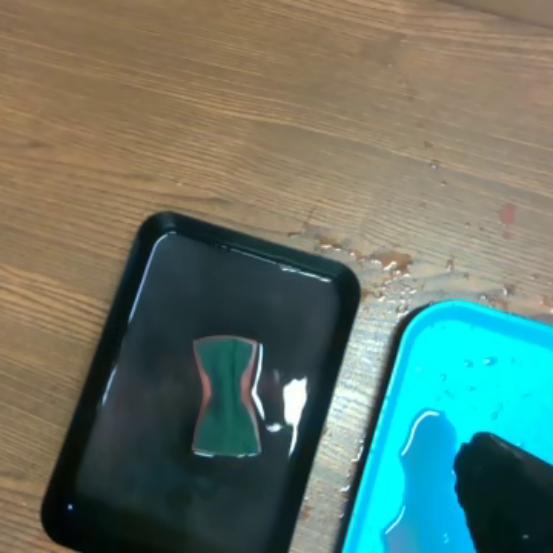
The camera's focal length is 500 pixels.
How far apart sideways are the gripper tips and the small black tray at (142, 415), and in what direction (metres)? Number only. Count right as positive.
-0.065
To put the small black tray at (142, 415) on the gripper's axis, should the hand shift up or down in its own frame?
down
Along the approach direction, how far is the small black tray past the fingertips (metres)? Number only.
0.254
